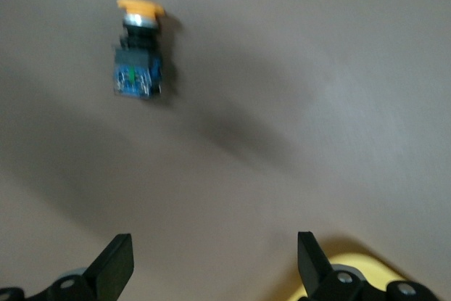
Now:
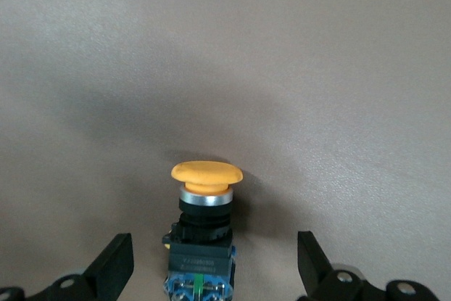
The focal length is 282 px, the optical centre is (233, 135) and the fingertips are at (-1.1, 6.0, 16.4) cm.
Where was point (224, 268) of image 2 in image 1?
[145, 63]
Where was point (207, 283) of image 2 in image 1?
[136, 72]
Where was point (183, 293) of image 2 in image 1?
[122, 78]
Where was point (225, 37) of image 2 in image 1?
out of view
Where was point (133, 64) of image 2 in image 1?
out of view
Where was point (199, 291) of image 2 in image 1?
[132, 78]
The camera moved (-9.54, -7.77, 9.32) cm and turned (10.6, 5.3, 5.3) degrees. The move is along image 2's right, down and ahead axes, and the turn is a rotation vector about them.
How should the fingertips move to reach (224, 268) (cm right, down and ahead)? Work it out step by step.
In image 1: (145, 63)
Lens distortion: small
Corrected for the turn = (145, 63) rotated by (-10.6, -5.3, -5.3) degrees = (114, 125)
Parallax in y = 125 − 268 = -143 px
Pixels from centre = 125 − 135 = -10 px
Depth = (focal length × move down − pixels from centre × move ahead) ÷ parallax = (282 × (-7.77) − (-10) × 9.32) ÷ (-143) = (-2191.14 − (-93.2)) ÷ (-143) = -2097.94 ÷ (-143) = 14.7 cm
Right of the camera = (x − centre x) × depth ÷ focal length = (224 − 233) × 14.7 ÷ 282 = -0.5 cm
Down from the camera = (y − centre y) × depth ÷ focal length = (268 − 135) × 14.7 ÷ 282 = 6.9 cm
From the fingertips = (right, down, depth) − fingertips = (-0.5, 6.9, 14.7) − (-1.1, 6.0, 16.4) = (0.6, 0.9, -1.7) cm
Is that point where the fingertips would close? yes
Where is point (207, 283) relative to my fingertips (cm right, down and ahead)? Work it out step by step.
In image 1: (136, 72)
Lens distortion: small
Corrected for the turn = (136, 72) rotated by (-10.6, -5.3, -5.3) degrees = (105, 134)
Parallax in y = 134 − 283 = -149 px
Pixels from centre = 134 − 135 = -1 px
Depth = (focal length × move down − pixels from centre × move ahead) ÷ parallax = (282 × (-7.77) − (-1) × 9.32) ÷ (-149) = (-2191.14 − (-9.32)) ÷ (-149) = -2181.82 ÷ (-149) = 14.6 cm
Right of the camera = (x − centre x) × depth ÷ focal length = (207 − 233) × 14.6 ÷ 282 = -1.3 cm
Down from the camera = (y − centre y) × depth ÷ focal length = (283 − 135) × 14.6 ÷ 282 = 7.7 cm
From the fingertips = (right, down, depth) − fingertips = (-1.3, 7.7, 14.6) − (-1.1, 6.0, 16.4) = (-0.2, 1.7, -1.8) cm
Is that point where the fingertips would close? maybe
